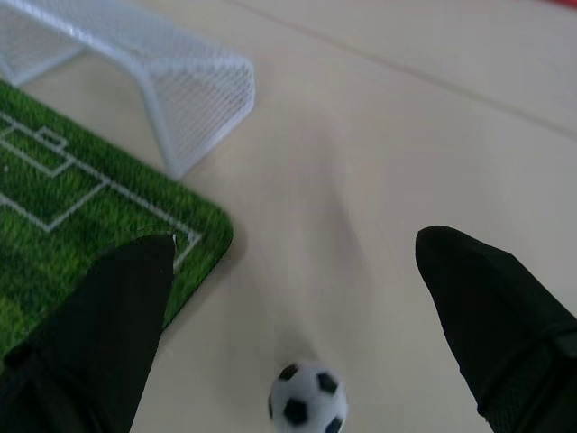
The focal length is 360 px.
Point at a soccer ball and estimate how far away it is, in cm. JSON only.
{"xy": [307, 399], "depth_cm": 10.0}
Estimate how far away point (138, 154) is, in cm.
17.7
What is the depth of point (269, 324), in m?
0.137
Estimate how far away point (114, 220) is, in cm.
14.6
